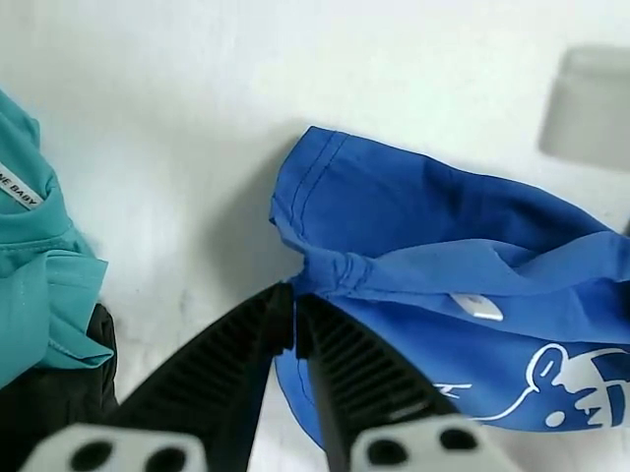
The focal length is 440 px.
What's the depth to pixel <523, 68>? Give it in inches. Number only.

10.5

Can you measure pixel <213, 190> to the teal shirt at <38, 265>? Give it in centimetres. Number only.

9.6

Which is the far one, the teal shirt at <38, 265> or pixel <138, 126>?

pixel <138, 126>

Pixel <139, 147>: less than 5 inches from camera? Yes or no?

no

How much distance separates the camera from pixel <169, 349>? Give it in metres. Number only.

0.259

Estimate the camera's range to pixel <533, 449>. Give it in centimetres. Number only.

27.2

